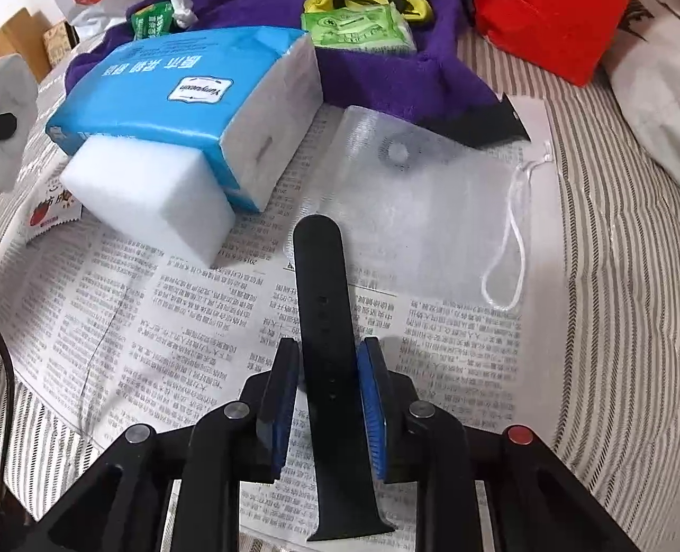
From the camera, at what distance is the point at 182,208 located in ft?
0.35

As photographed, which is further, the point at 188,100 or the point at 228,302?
the point at 228,302

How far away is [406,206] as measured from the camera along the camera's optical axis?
0.15m

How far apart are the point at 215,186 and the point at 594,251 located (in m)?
0.19

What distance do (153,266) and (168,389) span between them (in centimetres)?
6.2

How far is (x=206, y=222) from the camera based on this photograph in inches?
4.87

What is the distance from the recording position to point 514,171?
0.15m

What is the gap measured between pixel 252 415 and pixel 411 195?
0.395 feet

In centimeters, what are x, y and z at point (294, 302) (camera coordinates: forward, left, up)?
(13.3, 1.9, -1.1)

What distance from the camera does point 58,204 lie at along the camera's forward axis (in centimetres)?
16.2

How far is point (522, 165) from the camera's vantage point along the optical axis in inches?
6.05

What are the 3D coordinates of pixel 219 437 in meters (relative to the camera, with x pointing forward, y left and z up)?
(0.063, 0.027, -0.036)

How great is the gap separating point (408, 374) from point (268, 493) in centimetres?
7.2

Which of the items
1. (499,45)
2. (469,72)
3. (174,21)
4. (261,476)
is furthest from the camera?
(174,21)

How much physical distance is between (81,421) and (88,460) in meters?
0.02

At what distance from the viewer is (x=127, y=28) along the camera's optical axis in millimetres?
212

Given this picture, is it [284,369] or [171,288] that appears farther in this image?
[171,288]

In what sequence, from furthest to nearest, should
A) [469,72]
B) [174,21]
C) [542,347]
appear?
1. [174,21]
2. [469,72]
3. [542,347]

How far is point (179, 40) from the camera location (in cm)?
12.7

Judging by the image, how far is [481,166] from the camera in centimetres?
15.5

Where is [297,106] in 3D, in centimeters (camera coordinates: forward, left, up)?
(14.5, 2.1, 8.4)

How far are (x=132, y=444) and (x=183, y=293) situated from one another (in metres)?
0.09

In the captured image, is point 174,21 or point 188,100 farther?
point 174,21
